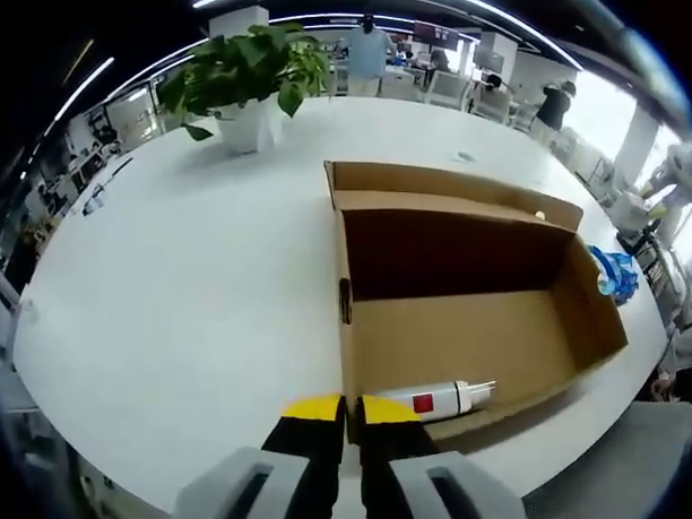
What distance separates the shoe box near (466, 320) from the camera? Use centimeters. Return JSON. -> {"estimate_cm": 21.3}
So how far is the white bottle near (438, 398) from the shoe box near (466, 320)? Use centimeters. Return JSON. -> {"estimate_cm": 9.8}
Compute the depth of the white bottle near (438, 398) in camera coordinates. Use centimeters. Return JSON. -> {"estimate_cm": 14.2}
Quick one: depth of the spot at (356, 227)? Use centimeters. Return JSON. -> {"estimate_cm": 18.4}
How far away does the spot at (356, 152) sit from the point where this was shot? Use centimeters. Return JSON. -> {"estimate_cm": 44.5}
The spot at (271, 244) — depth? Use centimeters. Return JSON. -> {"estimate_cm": 27.9}
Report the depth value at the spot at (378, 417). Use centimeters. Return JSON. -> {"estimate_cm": 7.8}
